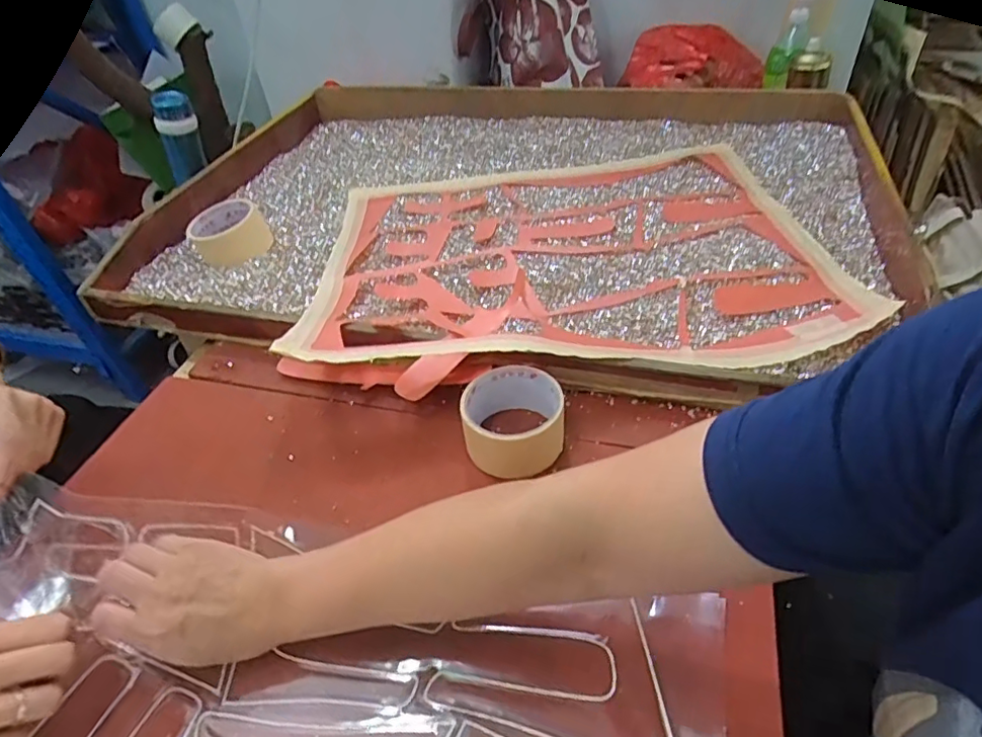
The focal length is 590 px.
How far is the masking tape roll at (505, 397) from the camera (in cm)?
51.5
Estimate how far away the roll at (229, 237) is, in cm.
76.3
